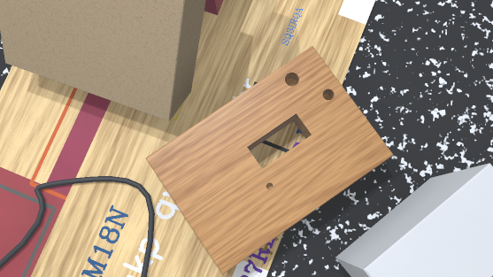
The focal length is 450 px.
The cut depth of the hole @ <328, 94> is 1 cm.
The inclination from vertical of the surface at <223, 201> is 90°.
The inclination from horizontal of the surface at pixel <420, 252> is 0°.
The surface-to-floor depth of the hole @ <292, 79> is 1 cm.
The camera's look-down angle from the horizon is 79°.
